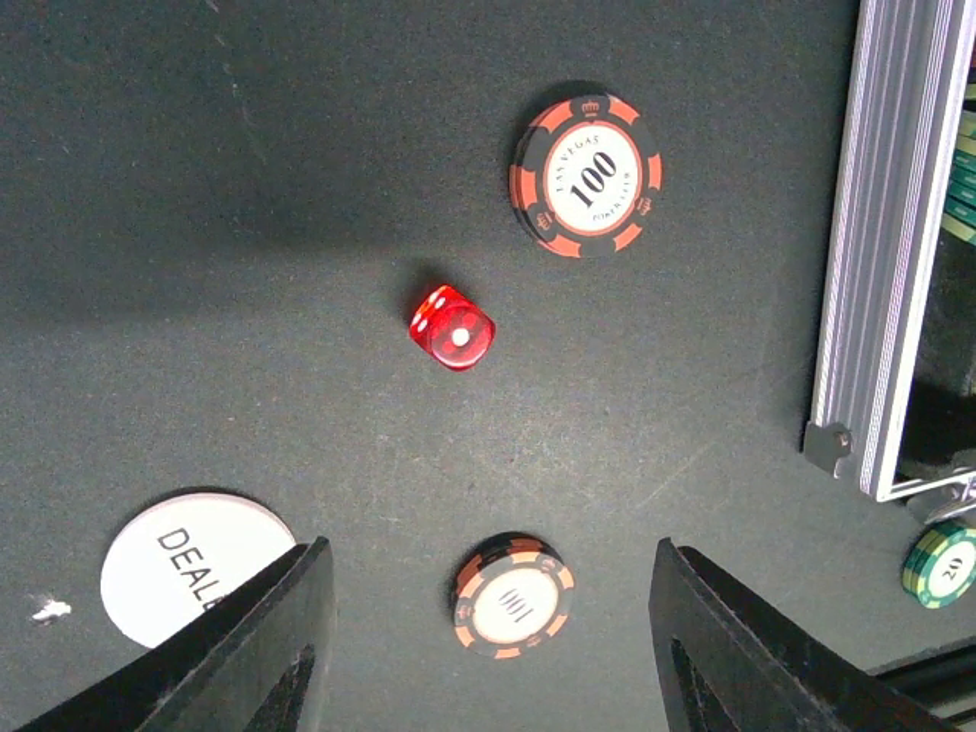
Query: Compute the position of the red die relative to the camera in cm. Axis convention: x right, y down, z forward.
Result: (-0.9, -1.0, 14.2)
Query: the fingertips are the origin. camera axes are x right, y down, z forward. where is the cream dealer button, in cm?
Result: (-7.6, 1.7, 5.7)
Query: How would the fingertips need to move, in cm along the camera axes x right, y down, z forward, to reach the maroon chip? Give x, y, z.
Result: (0.7, 3.6, 8.8)
